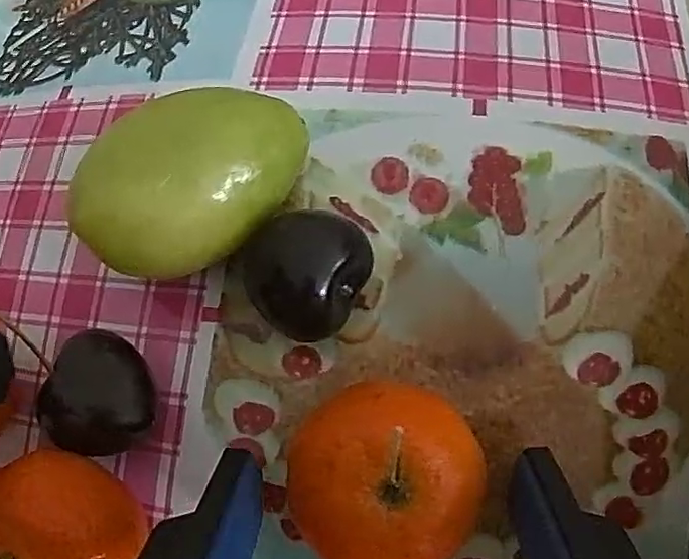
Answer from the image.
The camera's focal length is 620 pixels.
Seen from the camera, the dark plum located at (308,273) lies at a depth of 123 mm.
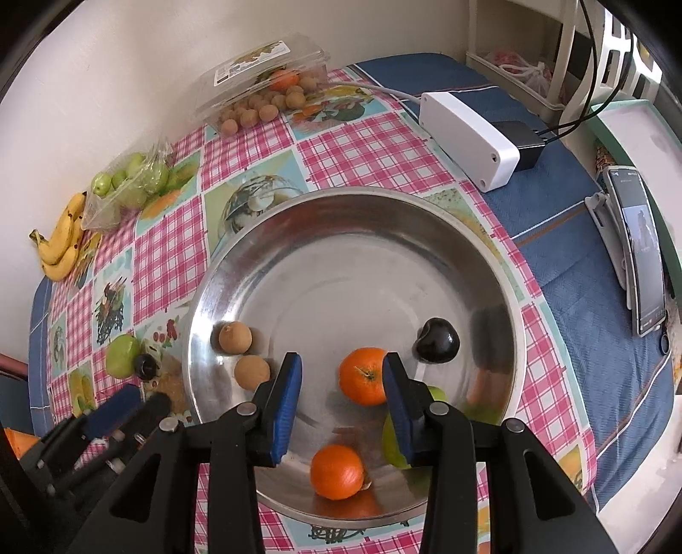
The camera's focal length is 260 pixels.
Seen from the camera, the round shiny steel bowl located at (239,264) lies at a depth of 198 mm.
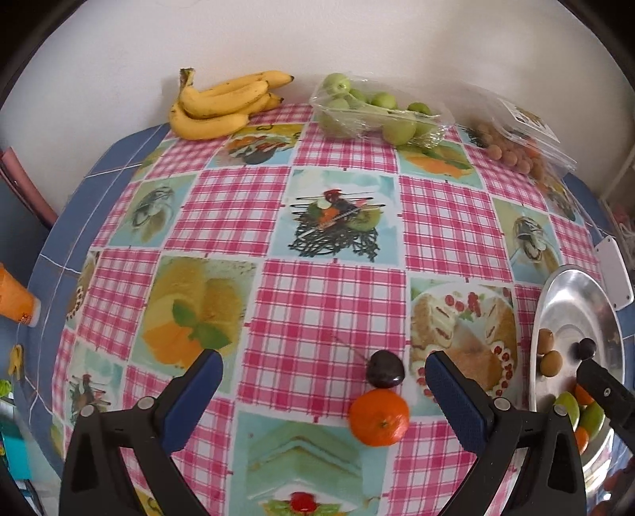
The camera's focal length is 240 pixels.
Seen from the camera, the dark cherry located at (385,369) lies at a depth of 154 mm.
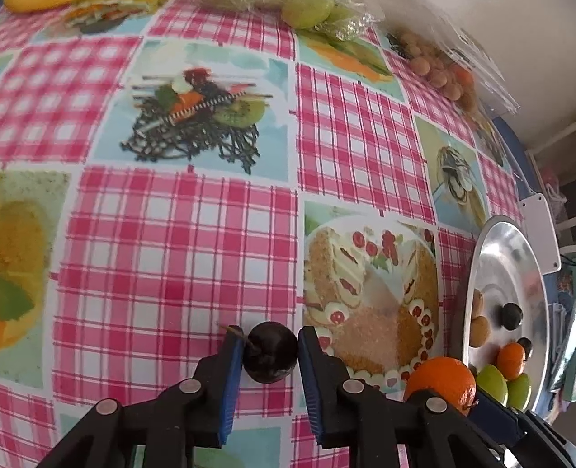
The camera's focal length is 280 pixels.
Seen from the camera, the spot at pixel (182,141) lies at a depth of 146 mm.
